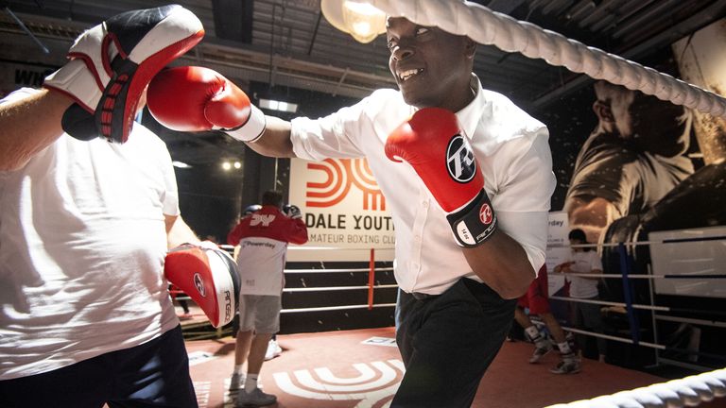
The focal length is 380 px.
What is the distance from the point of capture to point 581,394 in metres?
2.72

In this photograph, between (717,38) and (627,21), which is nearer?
(717,38)

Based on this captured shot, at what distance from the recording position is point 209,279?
0.93 m

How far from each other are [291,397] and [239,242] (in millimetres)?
1237

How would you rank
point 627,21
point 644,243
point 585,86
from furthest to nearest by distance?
point 585,86 > point 627,21 > point 644,243

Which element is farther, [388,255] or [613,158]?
[388,255]

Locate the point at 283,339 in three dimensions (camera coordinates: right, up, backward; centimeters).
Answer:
(-94, -160, -443)

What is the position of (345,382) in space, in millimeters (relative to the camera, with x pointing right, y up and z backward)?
(-131, -1338, -2812)

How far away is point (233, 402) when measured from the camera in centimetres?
244

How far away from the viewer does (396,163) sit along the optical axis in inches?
40.1

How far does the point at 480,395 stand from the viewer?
8.59 ft

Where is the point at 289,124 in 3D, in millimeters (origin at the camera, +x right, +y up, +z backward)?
(-246, 268, -1265)

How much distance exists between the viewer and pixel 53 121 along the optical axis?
0.60 m

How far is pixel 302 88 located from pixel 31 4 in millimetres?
3014

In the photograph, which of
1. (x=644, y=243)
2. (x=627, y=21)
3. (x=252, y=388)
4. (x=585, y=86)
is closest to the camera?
(x=252, y=388)

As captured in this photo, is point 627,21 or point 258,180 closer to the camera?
point 627,21

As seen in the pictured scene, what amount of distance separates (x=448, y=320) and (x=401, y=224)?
1.00 ft

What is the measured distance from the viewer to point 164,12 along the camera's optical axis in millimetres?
653

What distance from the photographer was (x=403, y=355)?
1.10 metres

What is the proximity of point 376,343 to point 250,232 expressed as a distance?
210 cm

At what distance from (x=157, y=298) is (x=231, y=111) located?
556mm

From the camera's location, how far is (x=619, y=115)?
4328 millimetres

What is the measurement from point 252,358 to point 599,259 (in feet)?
12.3
